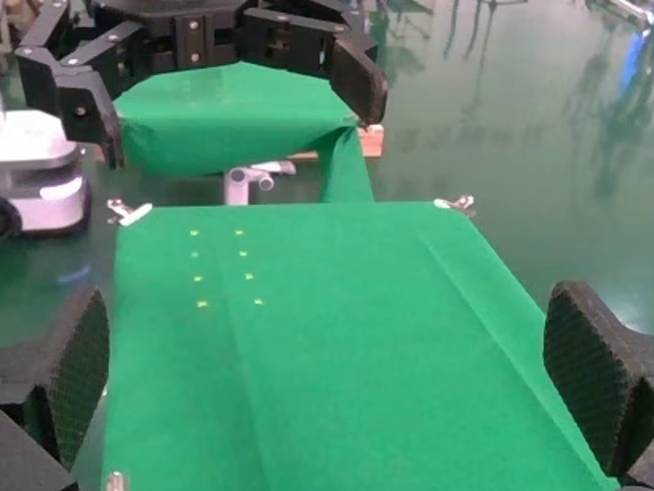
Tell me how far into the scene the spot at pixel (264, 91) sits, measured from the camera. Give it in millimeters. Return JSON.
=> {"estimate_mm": 1493}
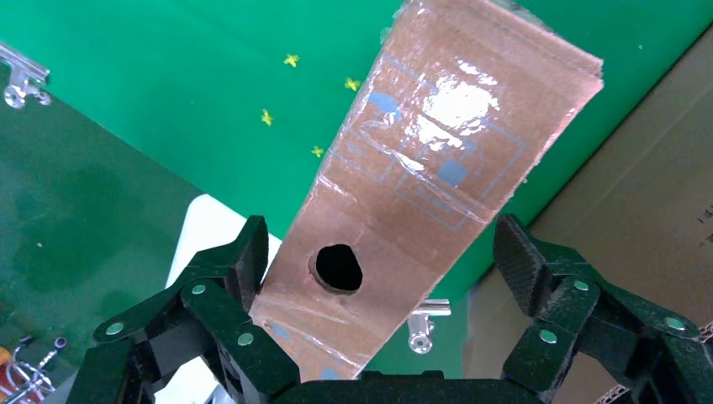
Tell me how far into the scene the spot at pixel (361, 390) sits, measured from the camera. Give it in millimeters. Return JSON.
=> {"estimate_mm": 69}
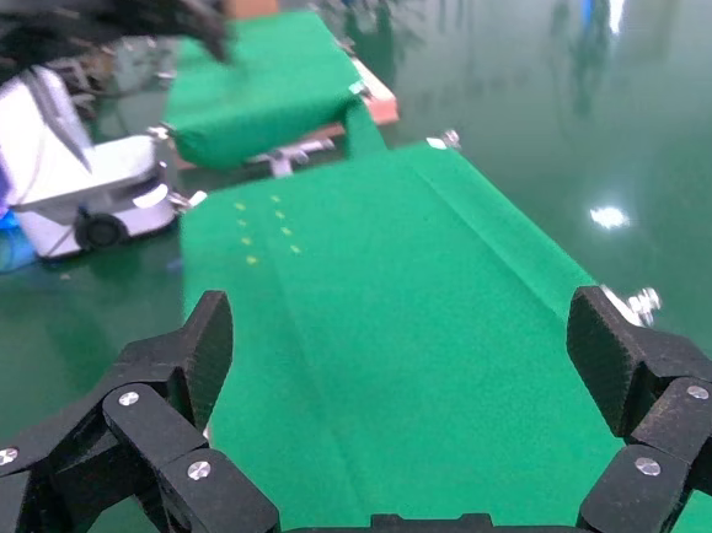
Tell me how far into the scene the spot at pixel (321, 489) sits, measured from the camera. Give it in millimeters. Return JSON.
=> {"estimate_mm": 540}
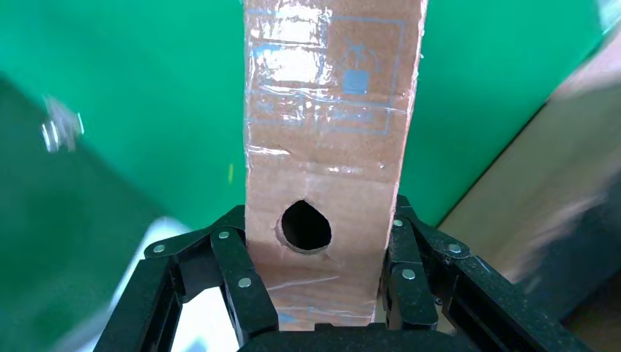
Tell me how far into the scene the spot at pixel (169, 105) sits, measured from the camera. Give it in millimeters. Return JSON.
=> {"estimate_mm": 474}
